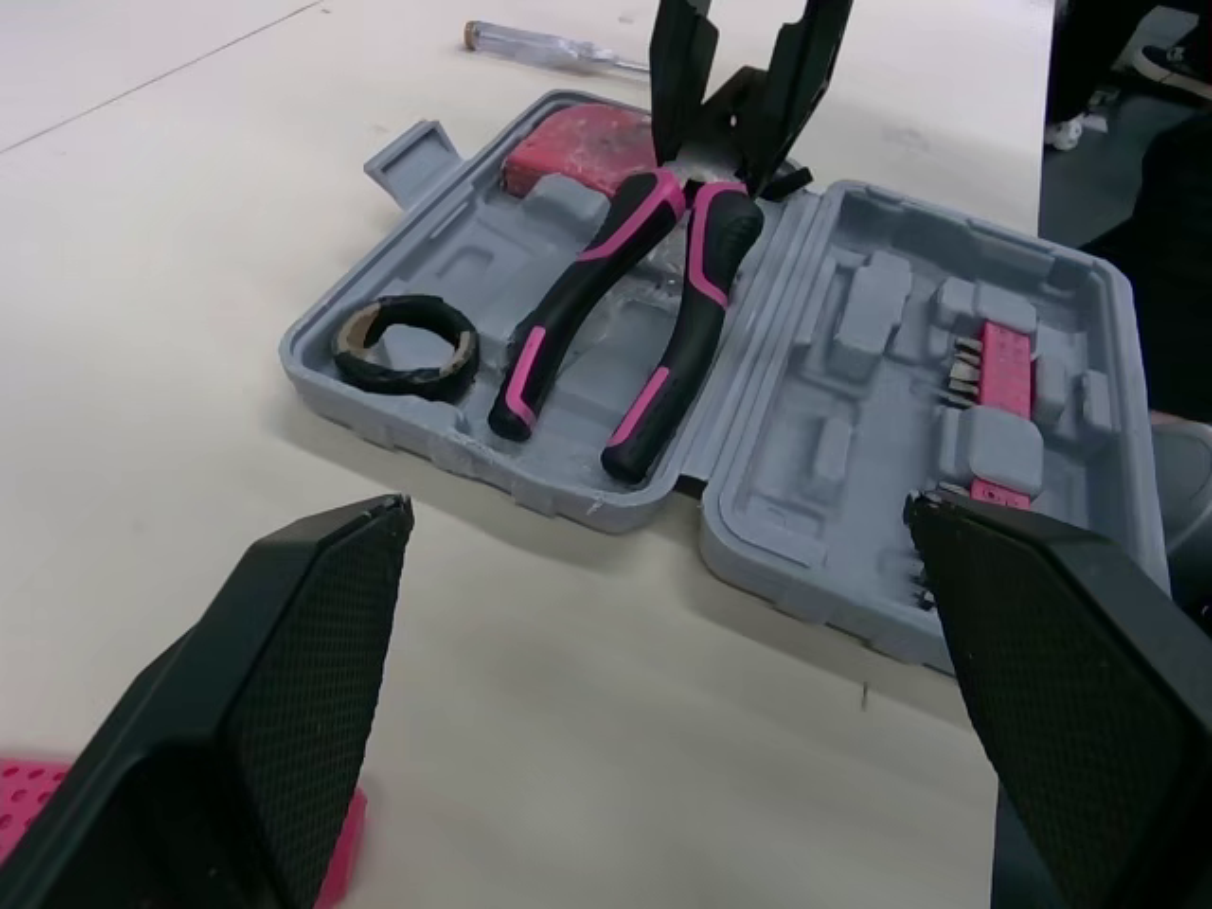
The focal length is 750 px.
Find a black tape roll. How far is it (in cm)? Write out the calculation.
Location: (419, 311)
Opposite edges: (336, 335), (477, 354)
Size in the image = sqrt((477 - 336)^2 + (354 - 335)^2) = 142 px
Physical size: about 4.3 cm
Depth = focal length * physical size / size in the image = 750 * 4.3 / 142 = 22.7 cm
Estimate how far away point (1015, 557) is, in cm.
7.6
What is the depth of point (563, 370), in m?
0.236
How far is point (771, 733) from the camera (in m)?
0.177
